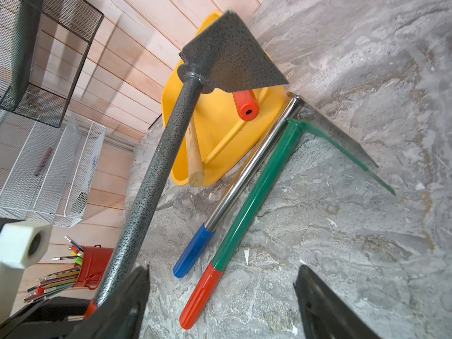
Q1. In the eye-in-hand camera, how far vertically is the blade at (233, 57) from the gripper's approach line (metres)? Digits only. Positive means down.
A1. -0.093

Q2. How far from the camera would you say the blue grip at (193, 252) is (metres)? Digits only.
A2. 0.348

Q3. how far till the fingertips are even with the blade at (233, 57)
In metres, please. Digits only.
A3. 0.140

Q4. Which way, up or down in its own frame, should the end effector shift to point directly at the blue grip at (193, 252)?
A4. down

